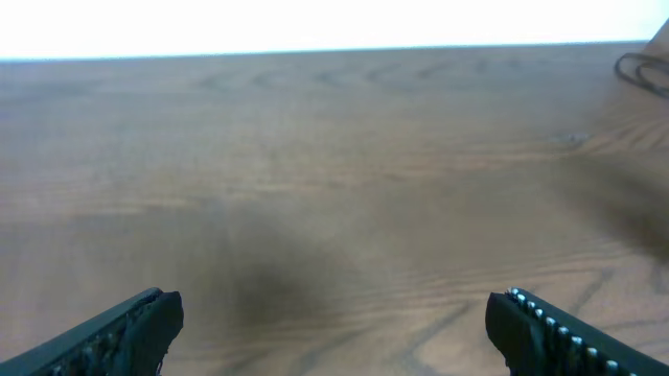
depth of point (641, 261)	421 mm
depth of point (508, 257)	406 mm
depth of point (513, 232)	430 mm
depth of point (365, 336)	332 mm
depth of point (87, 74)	543 mm
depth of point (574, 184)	497 mm
